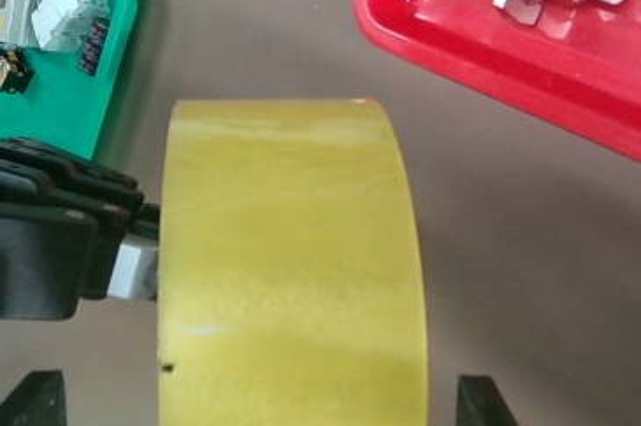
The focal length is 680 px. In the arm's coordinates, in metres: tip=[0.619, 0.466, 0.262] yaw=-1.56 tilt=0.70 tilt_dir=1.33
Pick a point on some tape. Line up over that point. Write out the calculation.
Tape: pixel (294, 318)
Where the gripper would land: (595, 266)
Offset right in the picture ~ 0.032 m (as if seen from straight overhead; perspective puts the point's pixel left of the landing spot)
Offset up in the picture ~ 0.026 m (as if seen from straight overhead; perspective puts the point's pixel below the landing spot)
Picture right, in the arm's axes = (cos(yaw), sin(yaw)) = (cos(-1.56), sin(-1.56)) = (0.011, -1.000)
Picture up, in the arm's axes = (-sin(yaw), cos(yaw)) = (1.000, 0.011)
Move = offset right * picture right + offset up * picture up = 0.032 * (0.011, -1.000) + 0.026 * (1.000, 0.011) = (0.026, -0.032) m
Target = tip + move = (0.619, 0.466) + (0.026, -0.032) = (0.645, 0.434) m
Length of the move = sqrt(0.026**2 + (-0.032)**2) = 0.041 m
Already lined up (within 0.02 m)? 0.041 >= 0.02, so no
